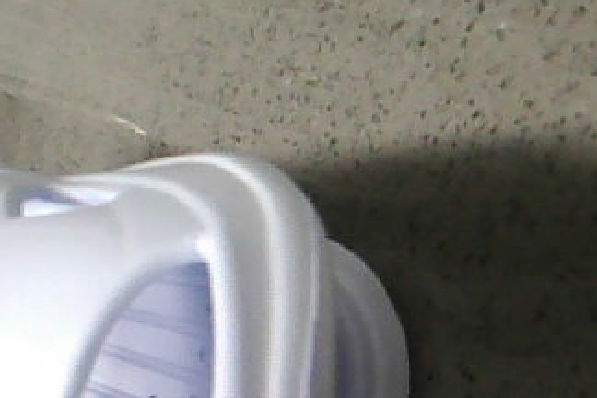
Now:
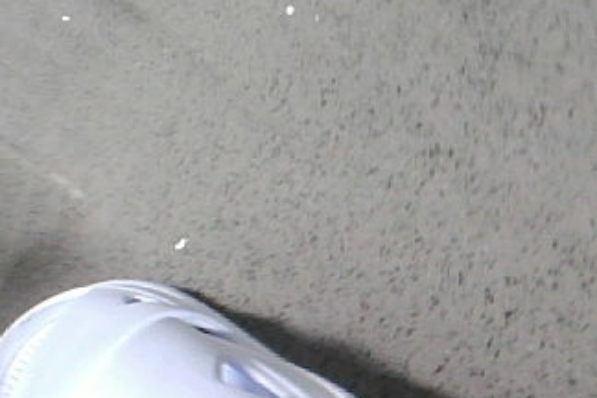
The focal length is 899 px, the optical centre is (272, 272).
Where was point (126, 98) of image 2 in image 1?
[104, 6]
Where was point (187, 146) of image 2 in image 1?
[172, 47]
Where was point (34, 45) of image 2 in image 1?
out of view
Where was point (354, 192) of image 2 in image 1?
[377, 57]
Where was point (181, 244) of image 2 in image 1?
hidden
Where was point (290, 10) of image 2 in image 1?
out of view
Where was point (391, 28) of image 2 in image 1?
out of view
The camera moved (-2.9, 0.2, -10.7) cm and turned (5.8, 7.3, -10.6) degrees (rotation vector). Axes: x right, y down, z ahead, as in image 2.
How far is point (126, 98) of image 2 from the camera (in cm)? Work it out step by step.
In image 1: (104, 6)
Lens distortion: small
Without the rotation = (104, 6) rotated by (-5.8, -7.3, 10.6) degrees = (33, 59)
Shift in x = 33 - 126 = -93 px
Pixels from centre = 33 - 272 = -239 px
Depth = (focal length * move right - pixels from centre * move ahead) / shift = (899 * (-2.9) - (-239) * (-10.7)) / (-93) = (-2607.1 - 2557.3) / (-93) = -5164.4 / (-93) = 55.5 cm
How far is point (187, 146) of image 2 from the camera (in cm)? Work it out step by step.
In image 1: (172, 47)
Lens distortion: small
Without the rotation = (172, 47) rotated by (-5.8, -7.3, 10.6) degrees = (93, 113)
Shift in x = 93 - 187 = -94 px
Pixels from centre = 93 - 272 = -179 px
Depth = (focal length * move right - pixels from centre * move ahead) / shift = (899 * (-2.9) - (-179) * (-10.7)) / (-94) = (-2607.1 - 1915.3) / (-94) = -4522.4 / (-94) = 48.1 cm
